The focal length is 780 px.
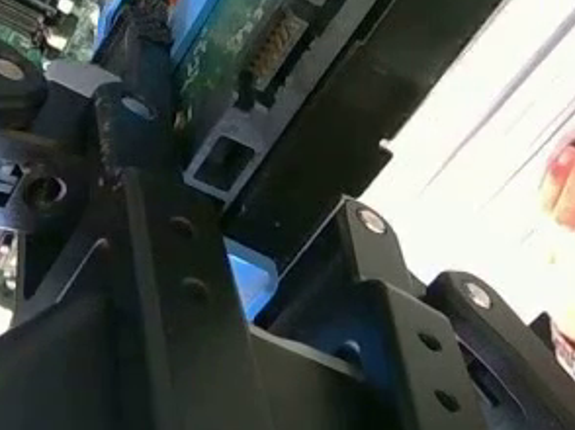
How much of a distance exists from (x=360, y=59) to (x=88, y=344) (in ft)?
0.191

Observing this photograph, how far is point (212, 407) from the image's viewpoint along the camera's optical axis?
6.9cm

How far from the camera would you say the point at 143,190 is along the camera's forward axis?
9.2cm

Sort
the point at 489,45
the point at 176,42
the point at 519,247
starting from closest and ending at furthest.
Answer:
1. the point at 176,42
2. the point at 489,45
3. the point at 519,247

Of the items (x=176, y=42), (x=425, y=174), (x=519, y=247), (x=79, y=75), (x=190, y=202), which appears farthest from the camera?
(x=519, y=247)

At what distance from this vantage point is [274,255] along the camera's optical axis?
0.129 meters

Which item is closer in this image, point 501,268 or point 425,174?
point 425,174

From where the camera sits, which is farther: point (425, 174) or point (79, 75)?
point (425, 174)

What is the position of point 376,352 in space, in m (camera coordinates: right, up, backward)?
(0.010, -0.016, -0.096)

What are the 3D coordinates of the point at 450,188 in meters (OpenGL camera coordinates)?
(0.098, 0.017, -0.498)

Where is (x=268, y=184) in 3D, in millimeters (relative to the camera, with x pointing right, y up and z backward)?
(-3, 5, -122)

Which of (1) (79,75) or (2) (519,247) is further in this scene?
(2) (519,247)

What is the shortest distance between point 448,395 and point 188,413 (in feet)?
0.114

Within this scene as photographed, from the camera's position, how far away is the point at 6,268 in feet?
1.570

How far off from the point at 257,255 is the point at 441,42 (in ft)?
0.144

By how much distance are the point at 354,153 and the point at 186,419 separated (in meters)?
0.063

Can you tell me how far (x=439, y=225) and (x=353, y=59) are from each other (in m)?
0.412

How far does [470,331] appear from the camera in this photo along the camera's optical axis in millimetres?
118

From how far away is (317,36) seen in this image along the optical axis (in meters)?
0.111

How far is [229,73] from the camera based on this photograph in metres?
0.119

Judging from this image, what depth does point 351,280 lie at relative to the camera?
0.361 feet

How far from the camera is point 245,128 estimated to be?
4.59 inches
